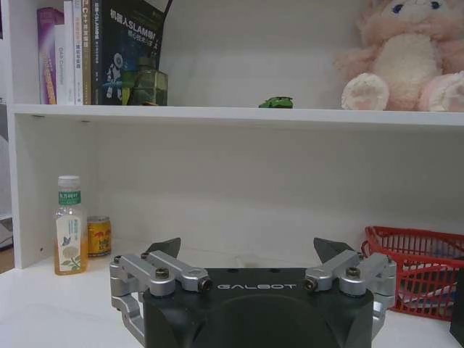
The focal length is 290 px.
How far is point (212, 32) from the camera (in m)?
0.694
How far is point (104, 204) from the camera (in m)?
0.823
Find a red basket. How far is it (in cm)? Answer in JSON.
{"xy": [413, 269], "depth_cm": 47.5}
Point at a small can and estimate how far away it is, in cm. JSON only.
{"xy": [98, 235], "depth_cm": 66.3}
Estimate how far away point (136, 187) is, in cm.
79.1
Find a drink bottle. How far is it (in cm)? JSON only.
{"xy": [69, 225], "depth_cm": 57.6}
